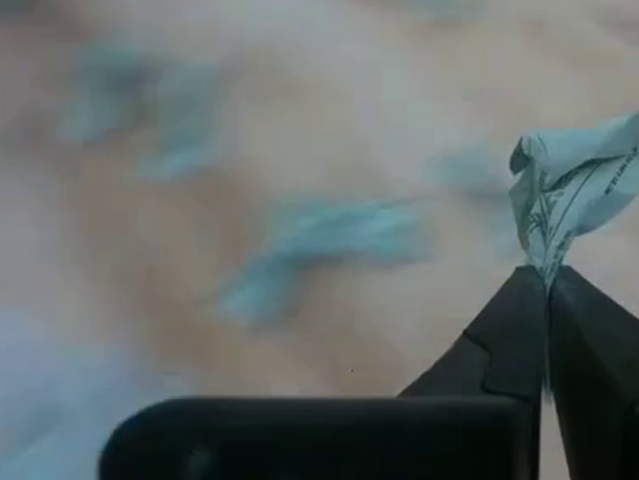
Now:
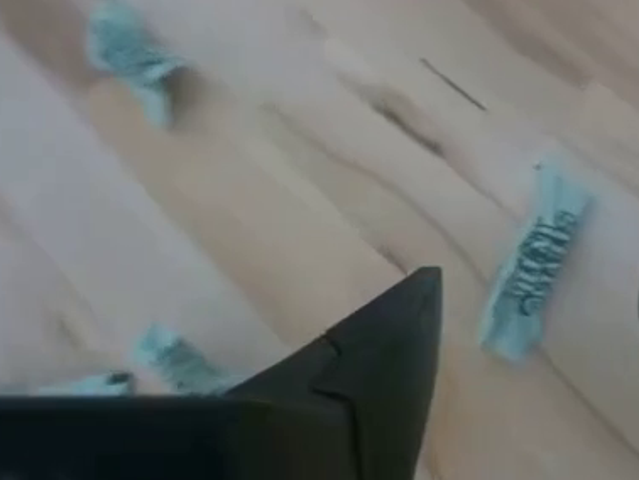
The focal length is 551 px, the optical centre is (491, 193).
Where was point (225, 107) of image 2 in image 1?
[491, 14]
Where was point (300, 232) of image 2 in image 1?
[556, 100]
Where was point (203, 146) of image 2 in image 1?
[473, 40]
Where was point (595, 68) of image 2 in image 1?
out of view
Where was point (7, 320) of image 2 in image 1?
[308, 161]
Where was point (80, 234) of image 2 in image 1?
[369, 100]
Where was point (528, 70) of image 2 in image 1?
out of view
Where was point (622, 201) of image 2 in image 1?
out of view
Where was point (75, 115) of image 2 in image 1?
[362, 18]
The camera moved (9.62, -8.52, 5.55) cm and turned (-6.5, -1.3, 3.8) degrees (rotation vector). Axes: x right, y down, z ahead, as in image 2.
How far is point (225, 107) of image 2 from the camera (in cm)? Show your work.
Match in image 1: (491, 14)
Lens distortion: small
Corrected for the turn = (491, 14) rotated by (6.5, 1.3, -3.8) degrees = (489, -58)
Disparity in x = 489 - 225 = 264 px
Pixels from centre = 489 - 491 = -2 px
Depth = (focal length * move right - pixels from centre * move ahead) / disparity = (551 * 9.62 - (-2) * 5.55) / 264 = (5300.62 - (-11.1)) / 264 = 5311.72 / 264 = 20.1 cm
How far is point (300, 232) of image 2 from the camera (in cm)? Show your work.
Match in image 1: (556, 100)
Lens distortion: small
Corrected for the turn = (556, 100) rotated by (6.5, 1.3, -3.8) degrees = (562, 29)
Disparity in x = 562 - 300 = 262 px
Pixels from centre = 562 - 491 = 71 px
Depth = (focal length * move right - pixels from centre * move ahead) / disparity = (551 * 9.62 - 71 * 5.55) / 262 = (5300.62 - 394.05) / 262 = 4906.57 / 262 = 18.7 cm
